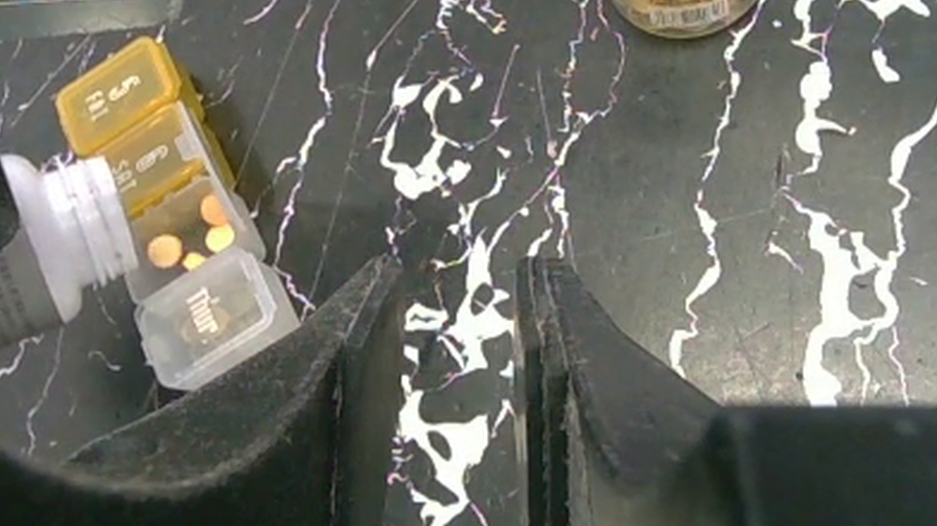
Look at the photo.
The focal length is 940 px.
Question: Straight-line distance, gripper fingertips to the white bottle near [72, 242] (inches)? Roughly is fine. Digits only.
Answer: 6

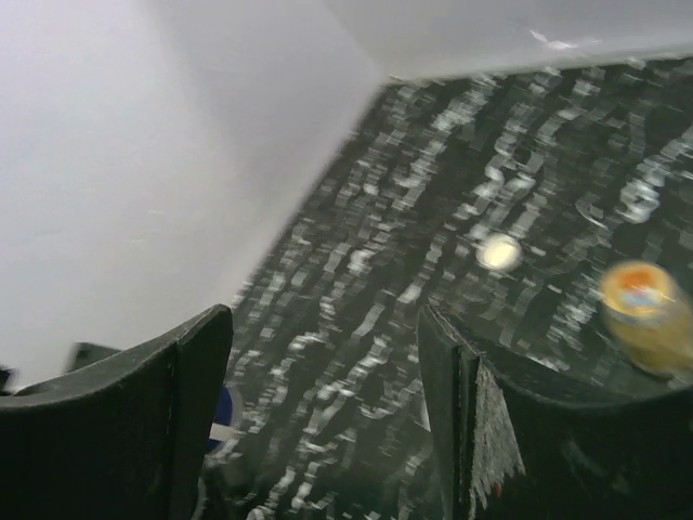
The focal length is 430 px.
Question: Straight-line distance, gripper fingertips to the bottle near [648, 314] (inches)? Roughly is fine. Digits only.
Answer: 9

